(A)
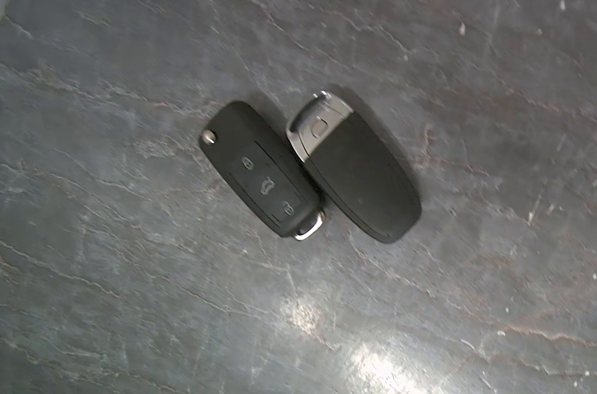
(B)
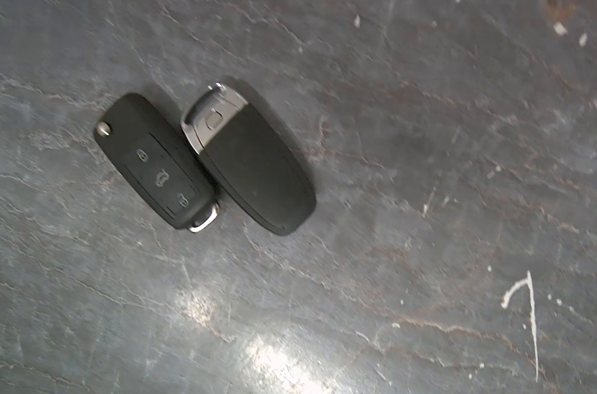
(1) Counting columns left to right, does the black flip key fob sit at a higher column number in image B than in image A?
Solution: No
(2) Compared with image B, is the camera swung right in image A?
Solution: No
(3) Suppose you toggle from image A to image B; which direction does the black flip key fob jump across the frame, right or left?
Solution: Left
